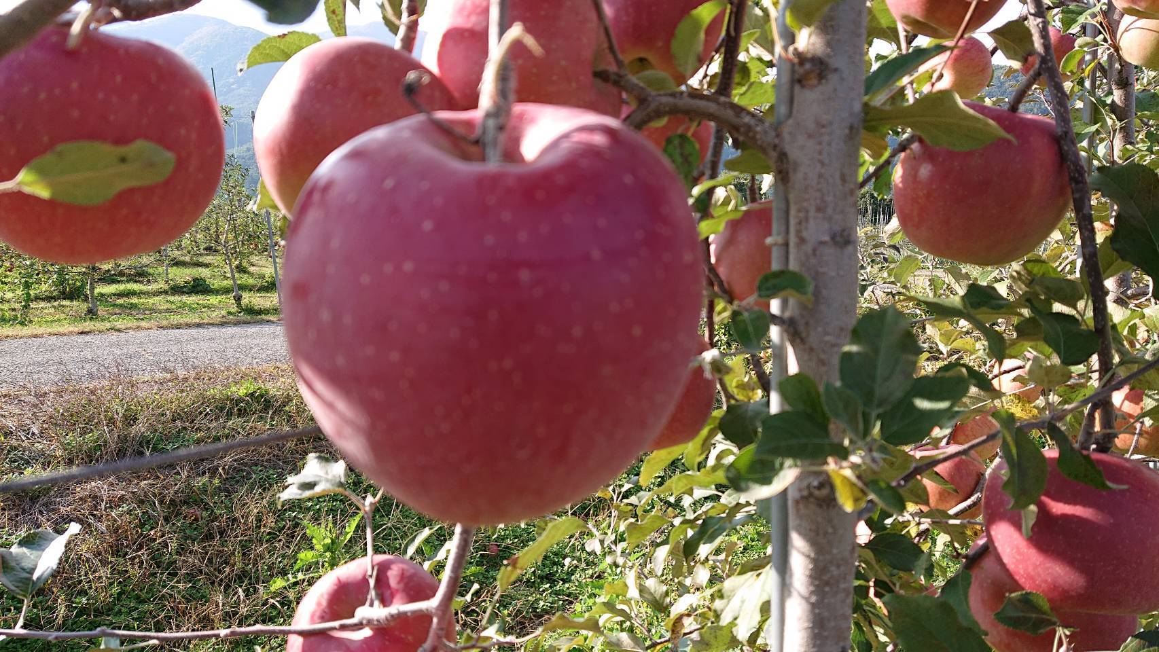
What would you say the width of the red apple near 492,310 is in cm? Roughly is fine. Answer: 9 cm
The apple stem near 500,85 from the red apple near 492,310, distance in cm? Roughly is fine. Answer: 5 cm
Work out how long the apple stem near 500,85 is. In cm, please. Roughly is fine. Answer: 4 cm
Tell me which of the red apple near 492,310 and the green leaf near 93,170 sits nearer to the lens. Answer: the red apple
